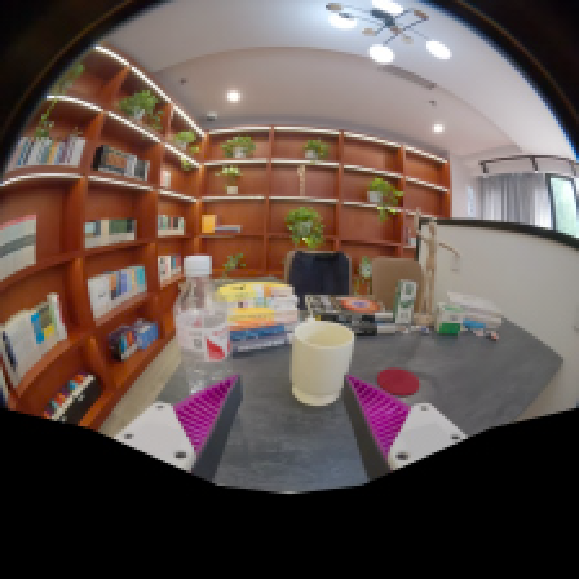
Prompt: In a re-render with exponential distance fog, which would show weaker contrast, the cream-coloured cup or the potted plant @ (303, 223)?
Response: the potted plant

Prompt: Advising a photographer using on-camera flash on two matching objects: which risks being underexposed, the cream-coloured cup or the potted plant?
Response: the potted plant

